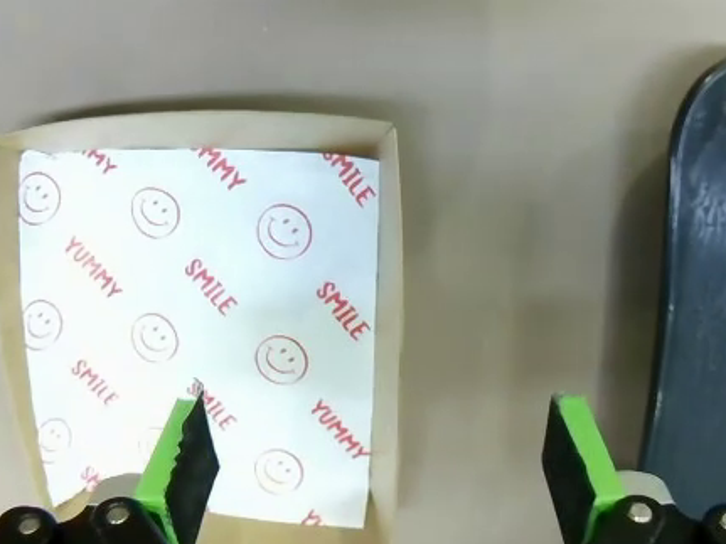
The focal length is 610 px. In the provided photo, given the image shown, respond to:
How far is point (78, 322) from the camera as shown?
0.682 ft

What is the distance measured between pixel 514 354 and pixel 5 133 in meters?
0.183

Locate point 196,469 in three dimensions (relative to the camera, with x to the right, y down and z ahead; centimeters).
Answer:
(-3.5, 4.2, 12.2)

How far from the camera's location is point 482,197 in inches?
7.23

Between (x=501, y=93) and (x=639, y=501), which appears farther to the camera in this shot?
(x=501, y=93)

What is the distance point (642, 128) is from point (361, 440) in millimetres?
139

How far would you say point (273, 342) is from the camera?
202mm

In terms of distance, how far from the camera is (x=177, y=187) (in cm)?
19.2

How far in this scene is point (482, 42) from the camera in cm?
17.2

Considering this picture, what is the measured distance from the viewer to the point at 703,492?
0.635ft

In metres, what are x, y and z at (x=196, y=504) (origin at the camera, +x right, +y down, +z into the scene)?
(-0.034, 0.048, 0.117)

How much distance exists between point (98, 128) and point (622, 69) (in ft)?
0.534

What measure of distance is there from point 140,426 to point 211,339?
0.162 feet

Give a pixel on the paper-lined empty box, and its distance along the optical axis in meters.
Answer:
[199, 332], 0.204 meters

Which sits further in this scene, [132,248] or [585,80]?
[132,248]

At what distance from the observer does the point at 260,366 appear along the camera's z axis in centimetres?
20.5

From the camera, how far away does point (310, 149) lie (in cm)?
18.5

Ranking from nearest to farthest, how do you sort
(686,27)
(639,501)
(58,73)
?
1. (639,501)
2. (686,27)
3. (58,73)
